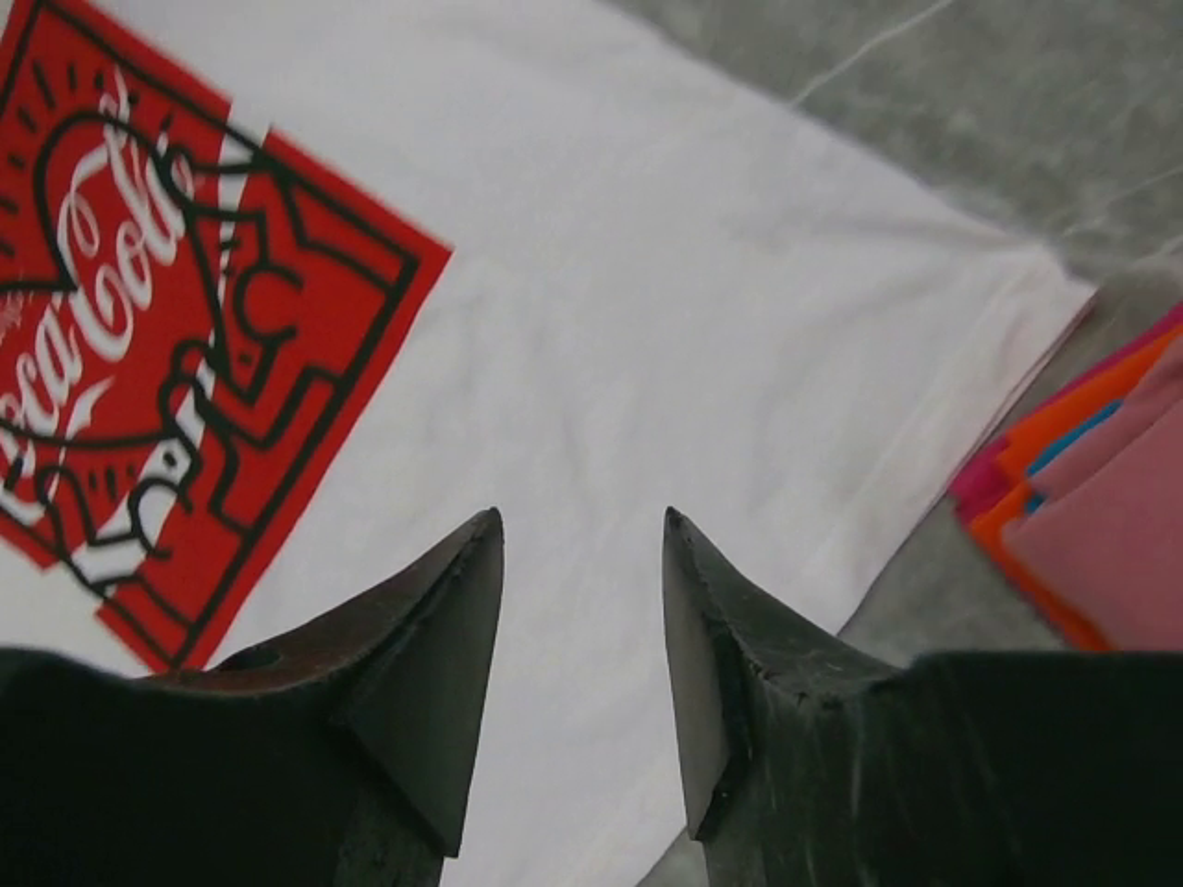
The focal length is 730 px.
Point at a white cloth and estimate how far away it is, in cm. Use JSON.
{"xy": [699, 309], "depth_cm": 28.9}
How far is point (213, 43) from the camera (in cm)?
32.5
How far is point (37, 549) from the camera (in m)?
0.371
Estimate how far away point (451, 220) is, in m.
0.308
